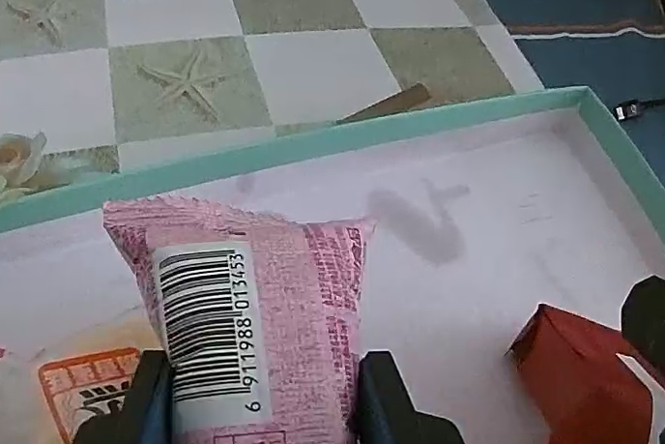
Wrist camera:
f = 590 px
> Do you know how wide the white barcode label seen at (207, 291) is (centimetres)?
1.9
